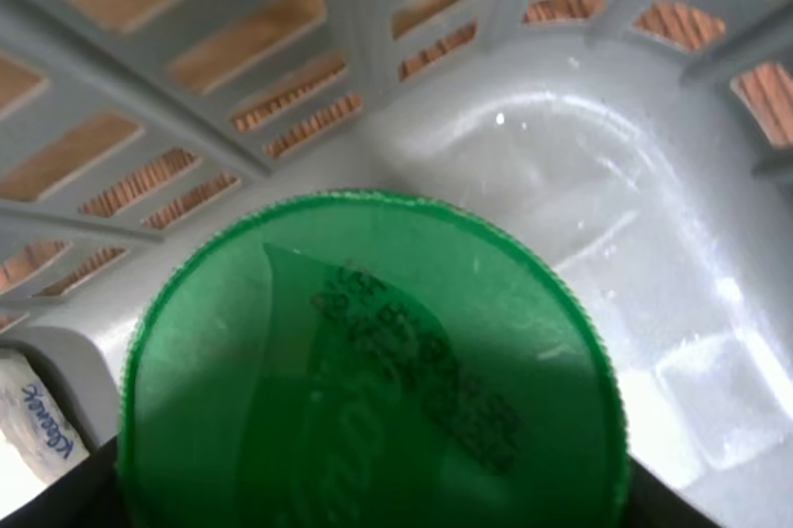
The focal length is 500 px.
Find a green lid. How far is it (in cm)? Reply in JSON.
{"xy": [369, 393], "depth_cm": 6.6}
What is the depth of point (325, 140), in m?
0.130
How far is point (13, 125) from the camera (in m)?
0.068
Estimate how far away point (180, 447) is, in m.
0.069
